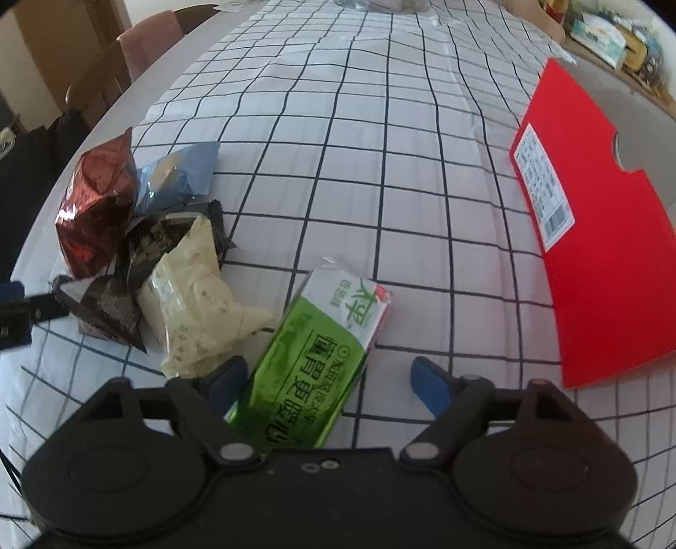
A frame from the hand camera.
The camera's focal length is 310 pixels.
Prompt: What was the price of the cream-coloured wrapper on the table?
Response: The photo cannot show its price.

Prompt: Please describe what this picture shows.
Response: The picture shows a table covered with a white cloth patterned with dark grid lines, on which lie several crumpled wrappers, a green and white packet and a red cardboard box, with a black gripper in the foreground.

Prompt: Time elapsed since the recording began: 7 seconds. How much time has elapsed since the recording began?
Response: 7 seconds.

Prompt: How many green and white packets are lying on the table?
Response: One packet.

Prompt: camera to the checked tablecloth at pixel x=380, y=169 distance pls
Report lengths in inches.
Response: 9

